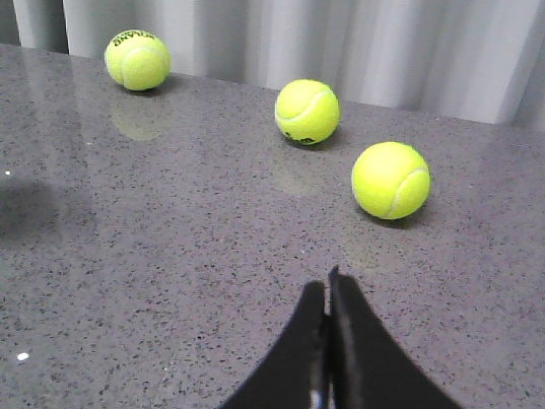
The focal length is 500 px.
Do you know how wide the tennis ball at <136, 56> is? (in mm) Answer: 67 mm.
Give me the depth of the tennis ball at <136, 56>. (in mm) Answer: 538 mm.
